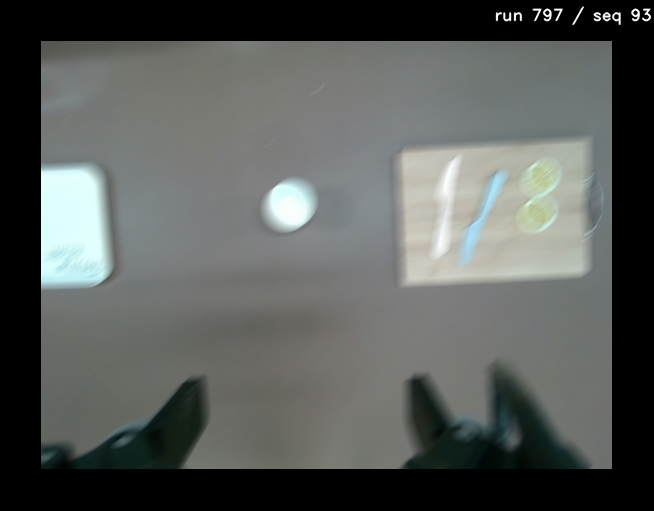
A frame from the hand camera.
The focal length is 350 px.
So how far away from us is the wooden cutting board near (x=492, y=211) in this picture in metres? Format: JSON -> {"answer_m": 0.610}
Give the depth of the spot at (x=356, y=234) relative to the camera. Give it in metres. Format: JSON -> {"answer_m": 0.634}
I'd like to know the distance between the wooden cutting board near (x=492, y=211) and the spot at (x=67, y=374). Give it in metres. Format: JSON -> {"answer_m": 0.867}
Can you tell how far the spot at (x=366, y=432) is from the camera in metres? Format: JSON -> {"answer_m": 0.664}
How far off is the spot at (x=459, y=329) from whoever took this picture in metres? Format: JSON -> {"answer_m": 0.641}
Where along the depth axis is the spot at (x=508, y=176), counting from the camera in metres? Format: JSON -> {"answer_m": 0.604}
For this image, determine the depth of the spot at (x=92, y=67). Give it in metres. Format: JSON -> {"answer_m": 0.626}
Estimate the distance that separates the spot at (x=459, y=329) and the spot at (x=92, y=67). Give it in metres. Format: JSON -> {"answer_m": 0.831}
